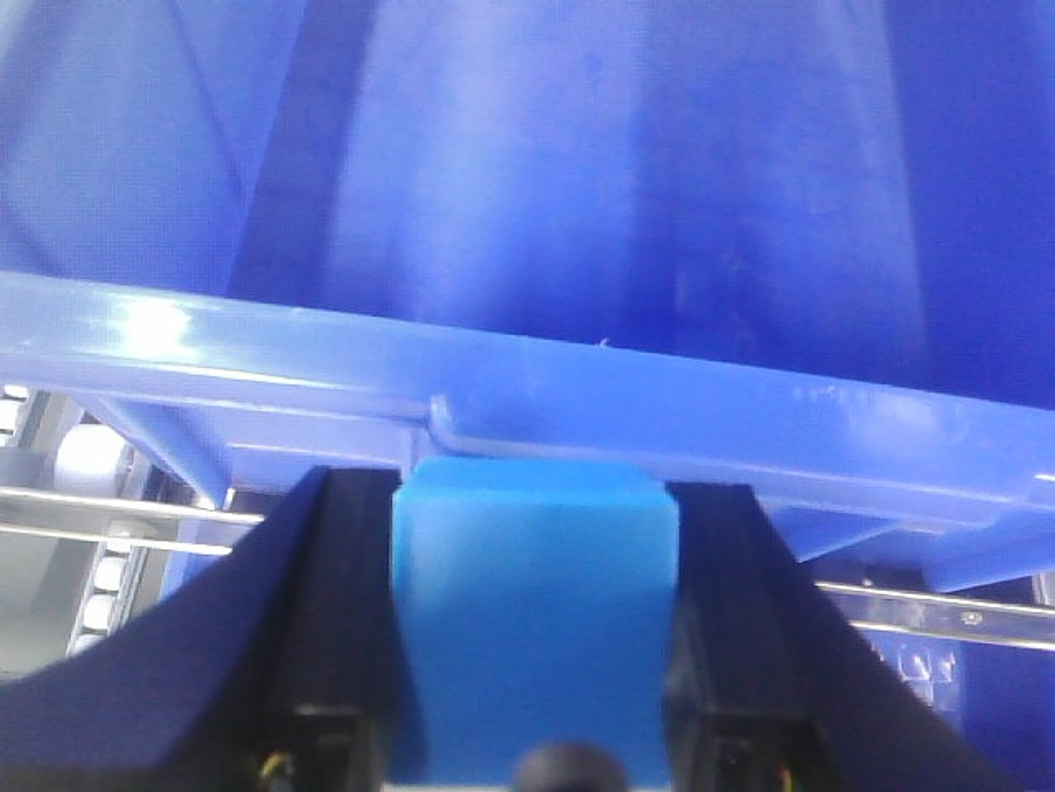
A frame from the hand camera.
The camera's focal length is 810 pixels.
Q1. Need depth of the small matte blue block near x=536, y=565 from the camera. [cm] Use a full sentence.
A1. Seen from the camera, the small matte blue block near x=536, y=565 lies at a depth of 9.5 centimetres.

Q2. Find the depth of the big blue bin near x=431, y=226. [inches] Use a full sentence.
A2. The z-distance from the camera to the big blue bin near x=431, y=226 is 14.4 inches.

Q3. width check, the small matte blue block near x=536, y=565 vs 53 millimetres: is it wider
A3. no

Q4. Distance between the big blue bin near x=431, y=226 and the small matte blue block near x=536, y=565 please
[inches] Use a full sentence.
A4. The 3D distance between the big blue bin near x=431, y=226 and the small matte blue block near x=536, y=565 comes to 11.3 inches.

